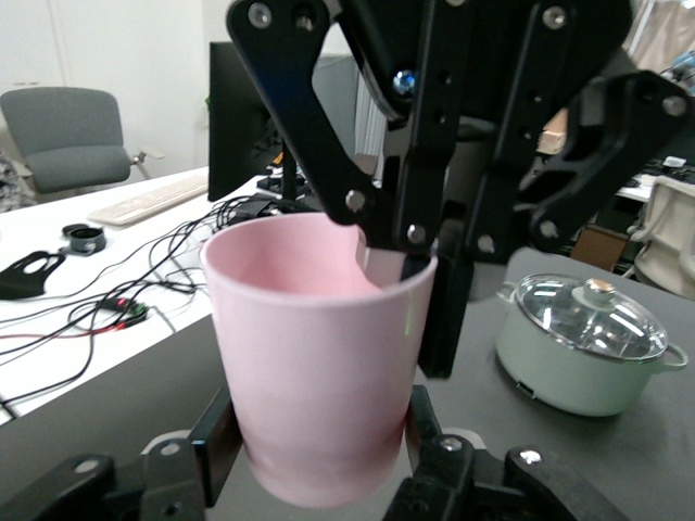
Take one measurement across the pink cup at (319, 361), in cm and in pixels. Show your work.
Physical size ≈ 5.5 cm
Endpoints: (218, 341), (412, 380)
Apparent size = √((412 − 218)² + (380 − 341)²) = 198 px
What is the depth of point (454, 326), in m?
0.128
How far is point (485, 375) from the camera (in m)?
0.743
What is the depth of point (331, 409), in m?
0.108
